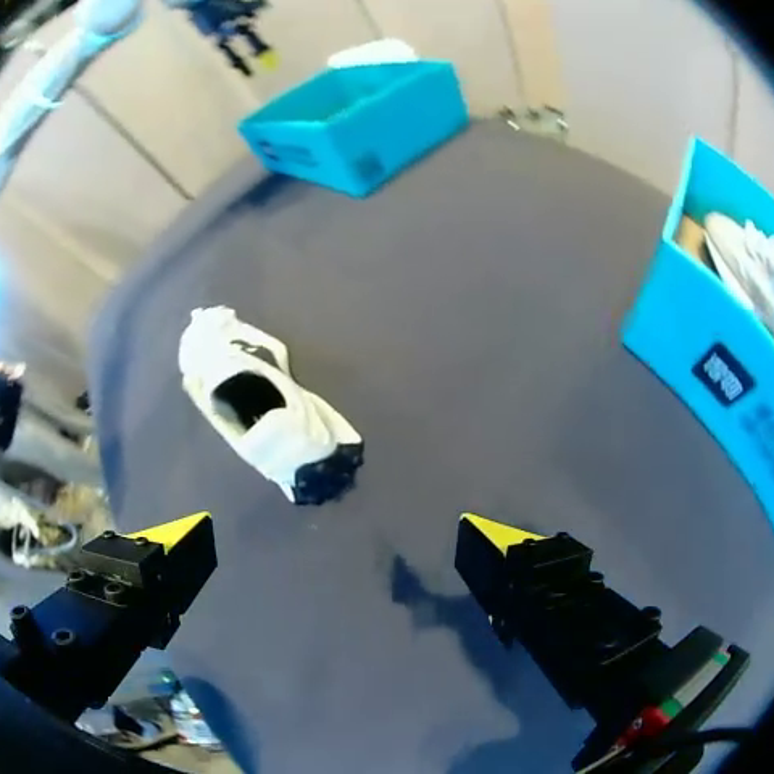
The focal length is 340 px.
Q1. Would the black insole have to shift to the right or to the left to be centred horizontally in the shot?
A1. right

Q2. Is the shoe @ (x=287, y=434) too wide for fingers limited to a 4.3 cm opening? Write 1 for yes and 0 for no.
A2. 1

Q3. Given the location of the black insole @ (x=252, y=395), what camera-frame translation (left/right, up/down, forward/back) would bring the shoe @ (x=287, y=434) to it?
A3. left by 5 cm / up by 3 cm / forward by 9 cm

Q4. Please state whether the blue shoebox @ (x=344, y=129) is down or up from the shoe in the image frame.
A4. up

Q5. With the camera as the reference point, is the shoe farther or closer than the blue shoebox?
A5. closer

